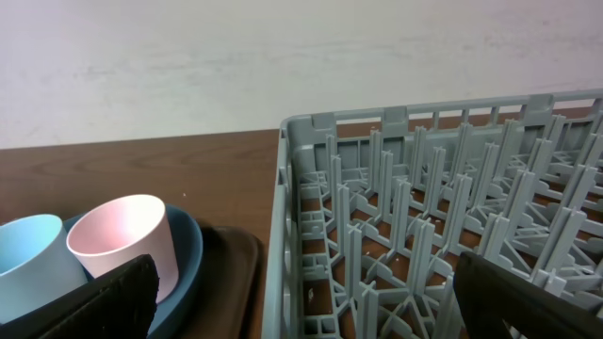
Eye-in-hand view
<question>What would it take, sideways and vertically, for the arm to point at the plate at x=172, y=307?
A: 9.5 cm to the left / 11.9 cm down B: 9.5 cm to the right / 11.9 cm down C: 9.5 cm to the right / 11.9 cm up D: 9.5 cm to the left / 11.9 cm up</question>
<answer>A: 9.5 cm to the left / 11.9 cm down</answer>
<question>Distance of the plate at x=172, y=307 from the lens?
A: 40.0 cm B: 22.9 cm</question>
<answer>B: 22.9 cm</answer>
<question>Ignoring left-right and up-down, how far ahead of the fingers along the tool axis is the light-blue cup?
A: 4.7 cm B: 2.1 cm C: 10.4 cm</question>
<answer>C: 10.4 cm</answer>
